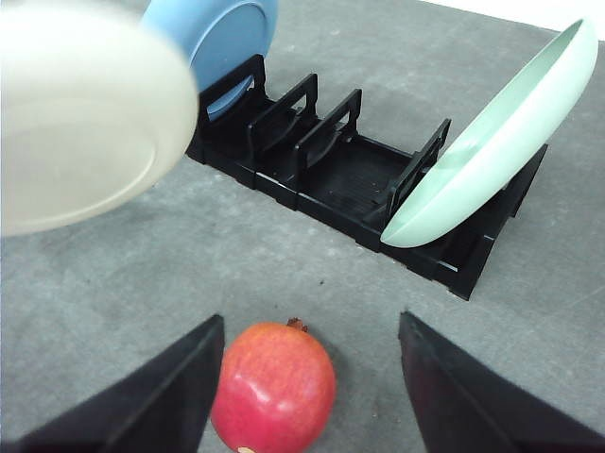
From the camera's viewpoint, the farther of pixel (x=332, y=173) and the pomegranate at (x=274, y=387) is pixel (x=332, y=173).
Looking through the camera, pixel (x=213, y=101) is about 43.3 cm away.
The photo places pixel (x=300, y=49) at a depth of 60.8 cm.
The camera depth at pixel (x=426, y=42) is 60.1 cm.
Between the pomegranate at (x=274, y=387) and pixel (x=426, y=42), the distance is 53.3 cm.
Looking through the camera, pixel (x=453, y=163) is about 37.1 cm away.
The depth of pixel (x=458, y=142) is 39.2 cm.
